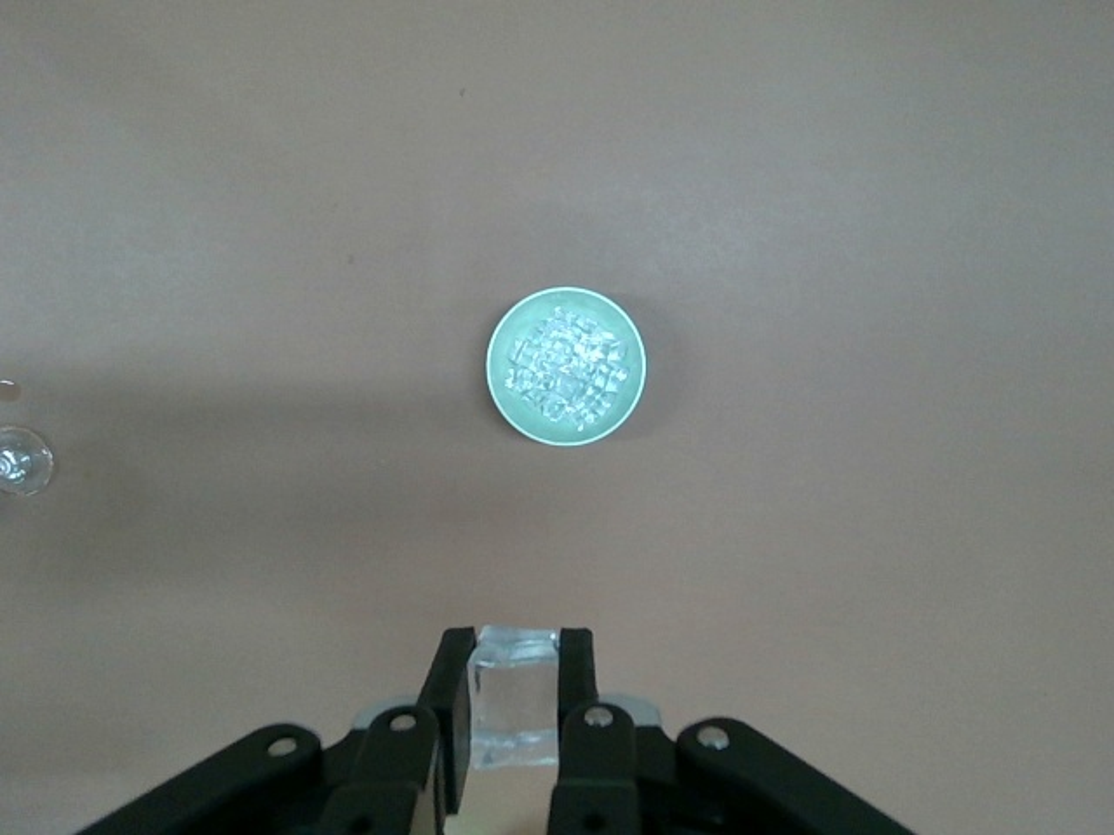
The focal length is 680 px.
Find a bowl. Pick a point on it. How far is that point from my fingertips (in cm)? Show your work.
Where the fingertips would meet: at (516, 665), depth ~ 16.4 cm
Bowl: at (496, 369), depth ~ 58.7 cm
Ahead = object depth - fingertip depth = 58.7 - 16.4 = 42.3 cm
Right of the fingertips ~ -4.5 cm
Down from the fingertips ~ -10.4 cm
Straight-line distance = sqrt(ahead**2 + right**2 + down**2) = sqrt(42.3**2 + (-4.5)**2 + (-10.4)**2) = 43.8 cm
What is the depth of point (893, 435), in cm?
62.6
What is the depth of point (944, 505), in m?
0.64
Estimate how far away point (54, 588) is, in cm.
67.4
